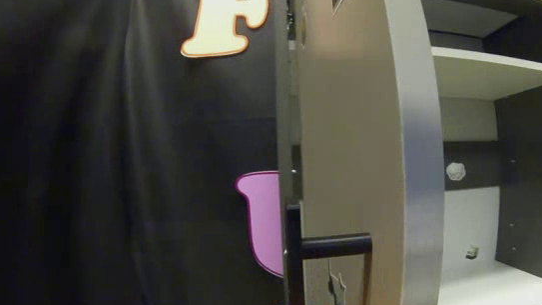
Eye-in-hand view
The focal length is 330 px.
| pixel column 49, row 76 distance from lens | 45.7cm. |
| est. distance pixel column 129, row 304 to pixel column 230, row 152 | 49.1cm. |
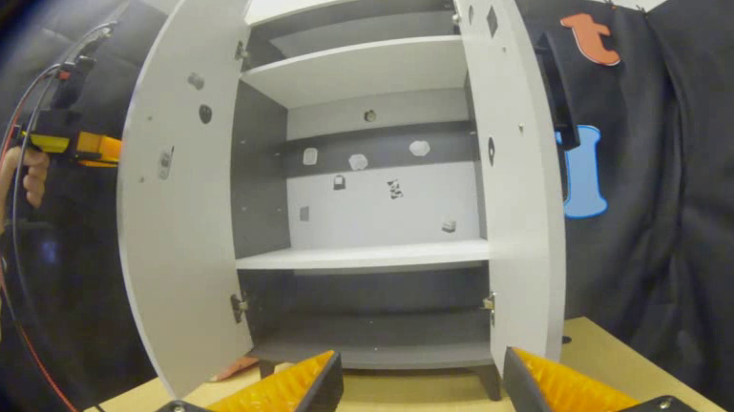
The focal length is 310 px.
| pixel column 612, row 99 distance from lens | 59.9cm. |
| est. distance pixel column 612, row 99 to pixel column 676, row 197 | 37.0cm. |
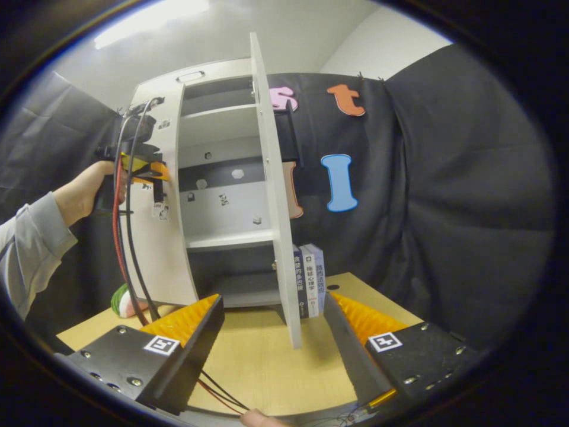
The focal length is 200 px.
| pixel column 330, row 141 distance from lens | 77.1cm. |
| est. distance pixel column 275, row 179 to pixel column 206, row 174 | 54.2cm. |
